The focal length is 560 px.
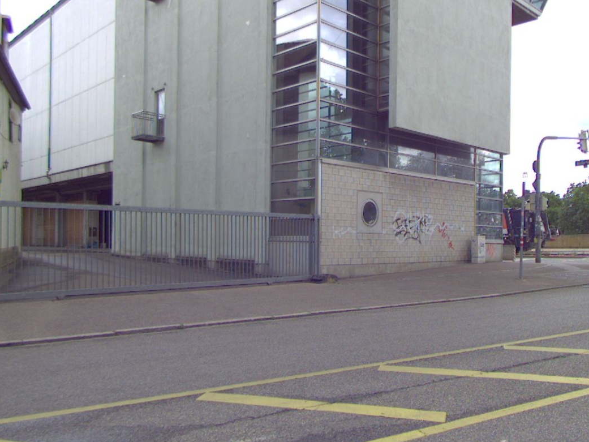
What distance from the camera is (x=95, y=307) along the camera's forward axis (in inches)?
420

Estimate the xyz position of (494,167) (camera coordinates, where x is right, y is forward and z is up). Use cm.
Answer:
(932, 2551, 241)

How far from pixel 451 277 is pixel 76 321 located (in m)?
11.0

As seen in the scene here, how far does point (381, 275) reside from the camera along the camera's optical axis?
17.2 m

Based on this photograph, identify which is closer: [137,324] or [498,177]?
[137,324]

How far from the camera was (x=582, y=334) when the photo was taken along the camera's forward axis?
7520 millimetres

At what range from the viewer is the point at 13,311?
1007cm

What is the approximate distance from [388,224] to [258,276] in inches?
246

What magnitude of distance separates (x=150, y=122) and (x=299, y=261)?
11.4 m

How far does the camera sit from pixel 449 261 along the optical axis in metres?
21.7

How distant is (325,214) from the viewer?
17871 mm

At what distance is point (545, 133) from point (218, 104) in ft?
52.0

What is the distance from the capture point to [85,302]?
439 inches

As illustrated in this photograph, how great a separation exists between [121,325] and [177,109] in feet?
52.0

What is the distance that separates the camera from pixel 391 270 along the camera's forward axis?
1876 centimetres

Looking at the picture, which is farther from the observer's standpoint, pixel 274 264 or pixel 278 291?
pixel 274 264

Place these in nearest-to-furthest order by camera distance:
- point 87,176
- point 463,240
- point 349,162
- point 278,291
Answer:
point 278,291, point 349,162, point 463,240, point 87,176

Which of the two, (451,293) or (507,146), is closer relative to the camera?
(451,293)

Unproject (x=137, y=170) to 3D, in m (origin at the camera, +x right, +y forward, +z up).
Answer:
(-7.14, 25.97, 2.23)

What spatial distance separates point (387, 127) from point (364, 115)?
94 cm

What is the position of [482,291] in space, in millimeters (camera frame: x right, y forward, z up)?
(4756, 13804, -1718)

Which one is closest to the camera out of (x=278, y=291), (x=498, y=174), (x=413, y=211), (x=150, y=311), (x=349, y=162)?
(x=150, y=311)

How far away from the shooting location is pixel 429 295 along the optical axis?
13.0 metres
